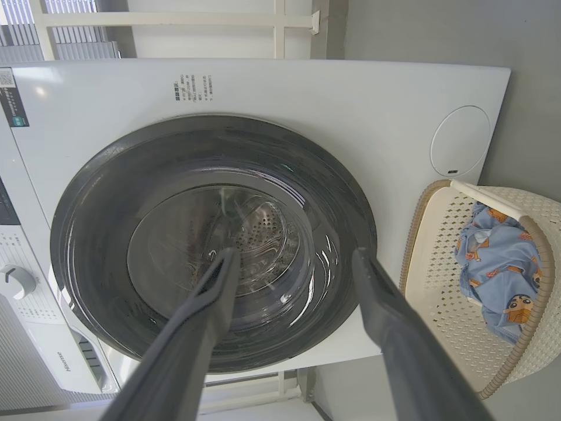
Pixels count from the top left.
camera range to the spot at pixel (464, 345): 45.1 centimeters
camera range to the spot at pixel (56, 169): 35.4 centimeters
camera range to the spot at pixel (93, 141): 34.8 centimeters
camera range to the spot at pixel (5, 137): 33.0 centimeters
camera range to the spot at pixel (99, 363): 49.8 centimeters
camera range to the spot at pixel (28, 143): 33.6 centimeters
